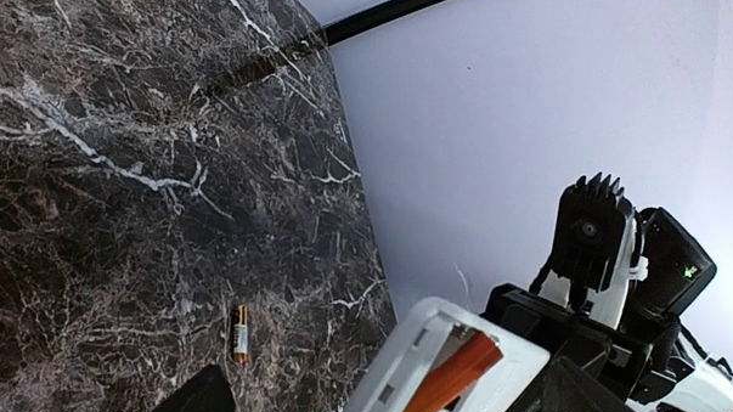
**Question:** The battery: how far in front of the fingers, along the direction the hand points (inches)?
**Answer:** The gripper's remaining advance to be level with the battery is 6.1 in.

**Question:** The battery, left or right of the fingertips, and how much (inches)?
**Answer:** The lateral shift required before the jaws line up with the battery is 4.2 in left.

